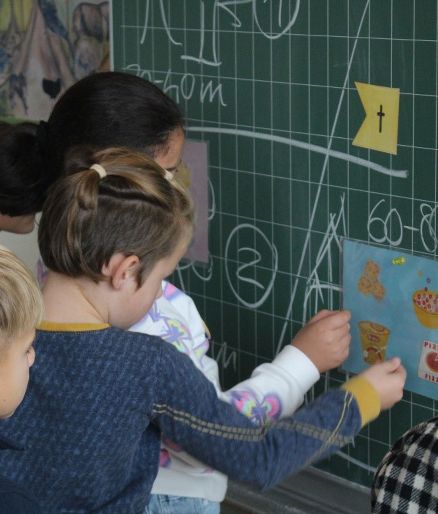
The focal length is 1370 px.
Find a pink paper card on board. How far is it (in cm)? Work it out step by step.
Location: (198, 193)
Edge pixels: (193, 141), (201, 261)
Size in the image = √((201 - 193)² + (261 - 141)²) = 120 px
Actual size ≈ 21.0 cm
Distance from the camera = focal length · actual size / size in the image = 1370 · 21.0 / 120 = 239.8 cm
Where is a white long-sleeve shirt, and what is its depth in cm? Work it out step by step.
Location: (246, 396)
Edge pixels: (186, 294), (223, 498)
Size in the image = √((223 - 186)² + (498 - 294)²) = 207 px
Actual size ≈ 28.3 cm
Distance from the camera = focal length · actual size / size in the image = 1370 · 28.3 / 207 = 187.3 cm
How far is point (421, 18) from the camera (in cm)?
195.3
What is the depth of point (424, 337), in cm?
206.3
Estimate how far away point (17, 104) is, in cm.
265.5
